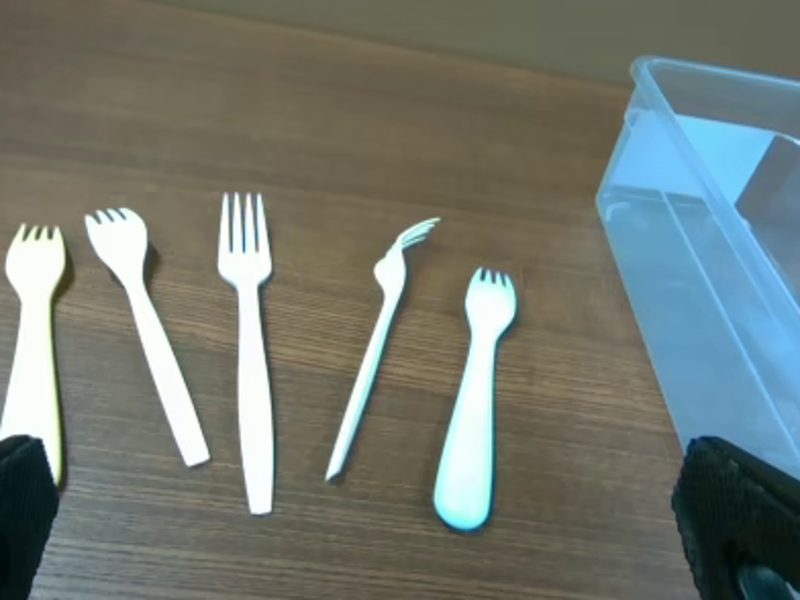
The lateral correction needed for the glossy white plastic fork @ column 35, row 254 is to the left.
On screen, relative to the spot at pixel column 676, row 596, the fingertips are higher.
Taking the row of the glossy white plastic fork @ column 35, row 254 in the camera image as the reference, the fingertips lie below it.
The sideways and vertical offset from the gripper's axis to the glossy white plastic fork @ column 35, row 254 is 16.2 cm left and 7.8 cm down.
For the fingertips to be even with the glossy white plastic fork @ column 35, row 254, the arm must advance 21.3 cm.
